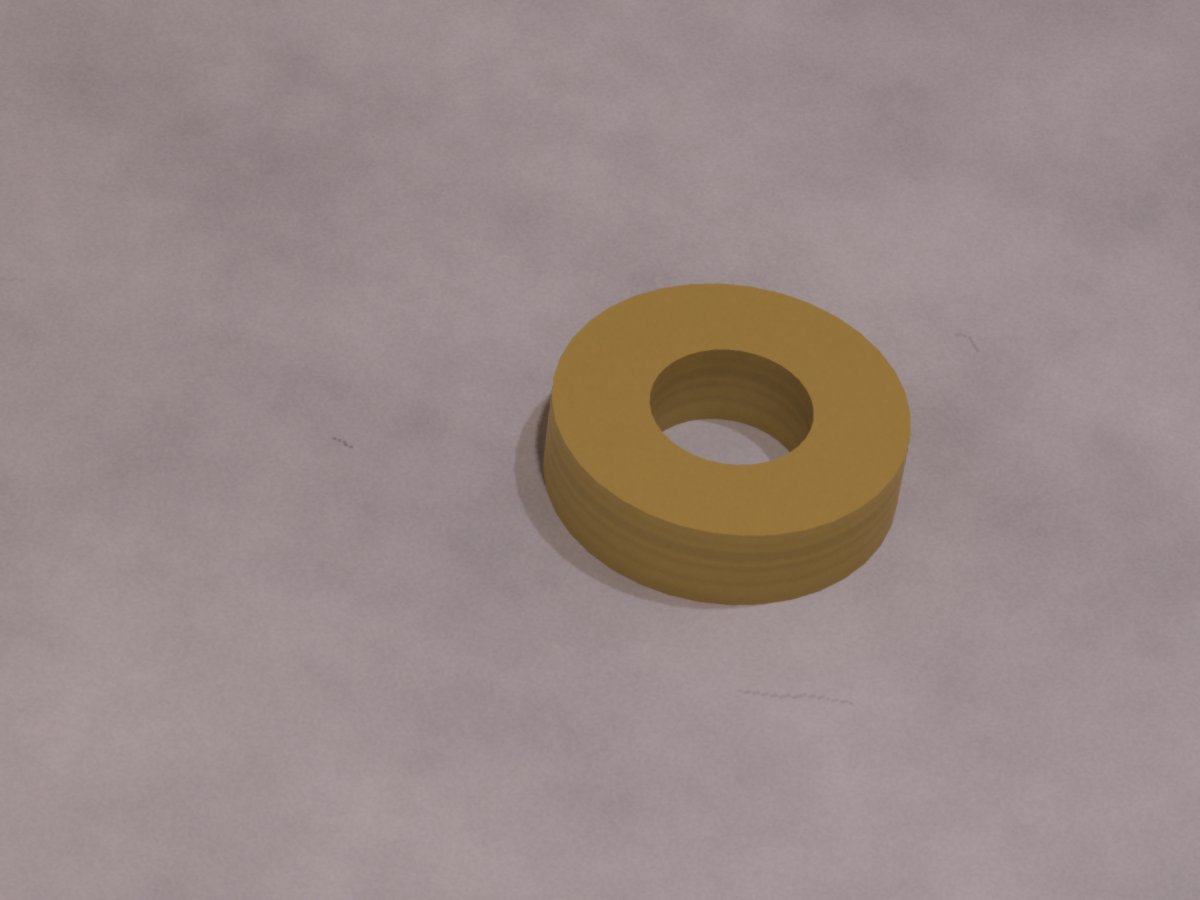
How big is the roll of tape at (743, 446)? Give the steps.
Physical span ≈ 6.9 cm
Edges: (548, 421), (903, 467)
Span in the image = sqrt((903 - 548)^2 + (467 - 421)^2) = 358 px
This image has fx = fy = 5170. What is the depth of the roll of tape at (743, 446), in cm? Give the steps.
Depth = focal length * physical span / span in the image = 5170 * 6.9 / 358 = 99.6 cm
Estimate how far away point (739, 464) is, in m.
1.016
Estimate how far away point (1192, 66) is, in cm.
111.7
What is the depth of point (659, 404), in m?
1.013
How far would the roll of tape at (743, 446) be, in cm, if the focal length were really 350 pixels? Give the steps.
Depth = focal length * physical span / span in the image = 350 * 6.9 / 358 = 6.7 cm
